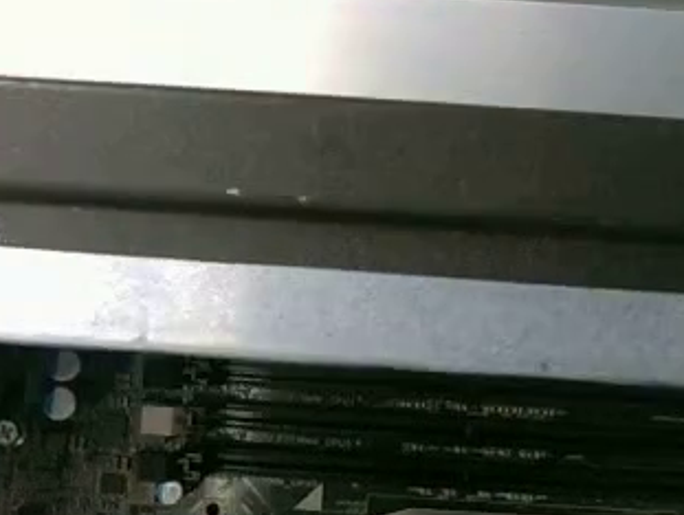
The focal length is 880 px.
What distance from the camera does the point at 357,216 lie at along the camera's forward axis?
61 mm

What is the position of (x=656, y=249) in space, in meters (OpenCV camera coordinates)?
(0.022, -0.001, 0.059)

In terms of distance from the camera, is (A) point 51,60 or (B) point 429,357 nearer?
(B) point 429,357

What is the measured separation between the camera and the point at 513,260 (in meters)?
0.060

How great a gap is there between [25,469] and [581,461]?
132 millimetres

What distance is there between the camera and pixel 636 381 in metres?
0.059

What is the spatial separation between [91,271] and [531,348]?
31 mm

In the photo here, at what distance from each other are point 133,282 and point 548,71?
0.190 metres

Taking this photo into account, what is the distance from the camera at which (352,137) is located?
0.200ft

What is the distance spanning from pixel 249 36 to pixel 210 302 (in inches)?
7.55

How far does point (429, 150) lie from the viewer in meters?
0.060

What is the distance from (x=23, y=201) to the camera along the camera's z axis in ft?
0.215

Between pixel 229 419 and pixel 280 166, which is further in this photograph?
pixel 229 419

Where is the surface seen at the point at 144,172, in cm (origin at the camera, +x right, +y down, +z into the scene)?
(-1.3, -0.6, 6.3)

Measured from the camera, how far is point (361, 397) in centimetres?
20.8

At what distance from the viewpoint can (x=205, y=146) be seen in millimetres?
62

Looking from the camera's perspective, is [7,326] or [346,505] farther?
[346,505]

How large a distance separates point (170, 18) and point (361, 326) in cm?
20.3

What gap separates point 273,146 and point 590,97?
0.611 feet

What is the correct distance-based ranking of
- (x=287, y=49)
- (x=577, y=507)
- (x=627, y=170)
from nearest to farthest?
(x=627, y=170), (x=577, y=507), (x=287, y=49)

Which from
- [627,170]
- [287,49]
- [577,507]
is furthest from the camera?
[287,49]

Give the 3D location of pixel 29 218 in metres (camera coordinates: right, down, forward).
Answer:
(-0.022, -0.003, 0.065)

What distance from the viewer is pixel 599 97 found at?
0.752ft
